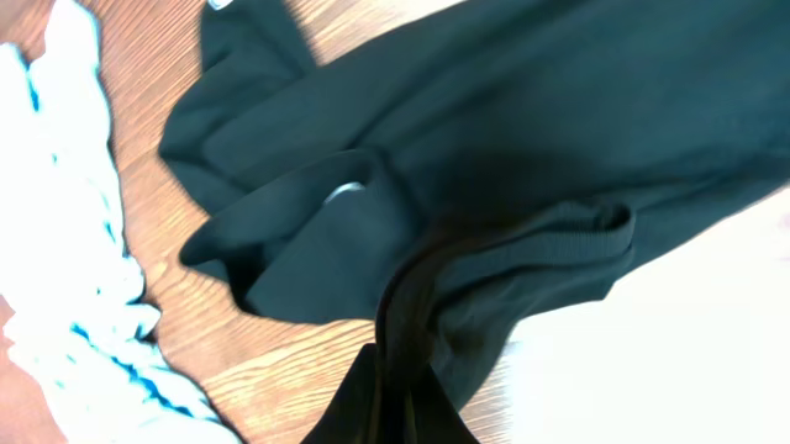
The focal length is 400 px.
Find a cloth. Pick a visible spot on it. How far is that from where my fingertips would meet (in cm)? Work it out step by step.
Where the fingertips would meet: at (392, 364), depth ≈ 9.5 cm
Cloth: at (552, 131), depth ≈ 25.6 cm
Forward = object depth - fingertip depth = 25.6 - 9.5 = 16.1 cm
Right of the fingertips ≈ 10.0 cm
Down from the fingertips ≈ -9.2 cm
Distance = sqrt(forward^2 + right^2 + down^2) = sqrt(16.1^2 + 10.0^2 + (-9.2)^2) = 21.1 cm
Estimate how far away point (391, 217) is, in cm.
28.1
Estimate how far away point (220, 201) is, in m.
0.32
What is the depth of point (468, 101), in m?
0.26
